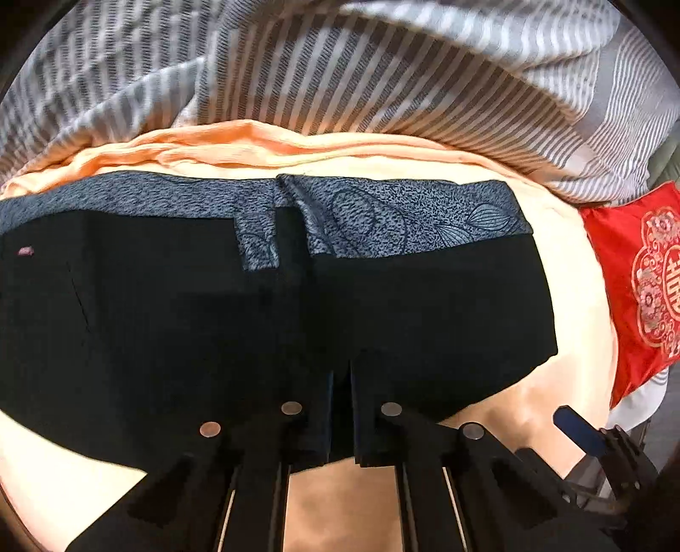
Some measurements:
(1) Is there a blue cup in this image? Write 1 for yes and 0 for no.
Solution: 0
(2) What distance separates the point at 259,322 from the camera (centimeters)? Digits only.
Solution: 14.9
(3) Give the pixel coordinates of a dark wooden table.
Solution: no dark wooden table in view
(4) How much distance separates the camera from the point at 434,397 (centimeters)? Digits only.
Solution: 14.7
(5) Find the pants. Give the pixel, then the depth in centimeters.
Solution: 179,323, 13.9 centimeters
